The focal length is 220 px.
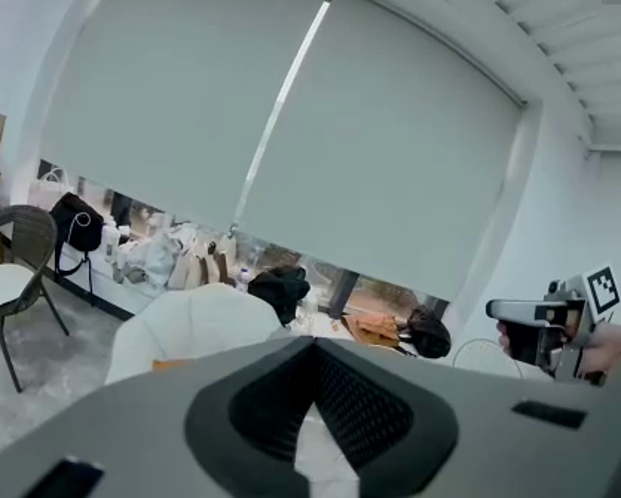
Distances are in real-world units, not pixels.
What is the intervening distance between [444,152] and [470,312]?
4.004ft

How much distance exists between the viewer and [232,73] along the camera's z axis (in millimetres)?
1068

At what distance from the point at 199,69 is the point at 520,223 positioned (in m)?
2.457

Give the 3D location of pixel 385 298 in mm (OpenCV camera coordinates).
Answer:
(664, 441, 1926)

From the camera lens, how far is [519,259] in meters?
1.373

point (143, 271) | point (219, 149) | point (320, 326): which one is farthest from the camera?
point (320, 326)

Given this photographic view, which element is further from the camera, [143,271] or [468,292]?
[468,292]

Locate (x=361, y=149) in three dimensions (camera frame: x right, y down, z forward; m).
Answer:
(0.313, -0.608, 1.277)

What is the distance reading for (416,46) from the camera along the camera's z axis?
1.129 meters

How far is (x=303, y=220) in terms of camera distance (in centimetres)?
134.5

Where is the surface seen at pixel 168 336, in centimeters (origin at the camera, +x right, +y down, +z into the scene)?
(-65.7, 41.4, 91.9)

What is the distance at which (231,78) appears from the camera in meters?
1.074

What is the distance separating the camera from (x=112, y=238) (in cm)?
104.7

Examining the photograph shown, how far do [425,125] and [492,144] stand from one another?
0.683 metres

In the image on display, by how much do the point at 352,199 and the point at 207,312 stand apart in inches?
40.81

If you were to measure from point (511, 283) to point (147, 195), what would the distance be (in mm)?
2657

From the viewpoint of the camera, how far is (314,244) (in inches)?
54.77

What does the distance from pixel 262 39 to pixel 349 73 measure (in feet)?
1.912

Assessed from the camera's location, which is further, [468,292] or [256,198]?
[468,292]

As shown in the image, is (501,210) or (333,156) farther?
(501,210)

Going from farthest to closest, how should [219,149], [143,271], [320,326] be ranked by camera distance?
[320,326]
[219,149]
[143,271]

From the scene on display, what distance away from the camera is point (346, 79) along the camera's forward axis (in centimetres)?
115.4

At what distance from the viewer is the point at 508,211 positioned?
4.598 feet
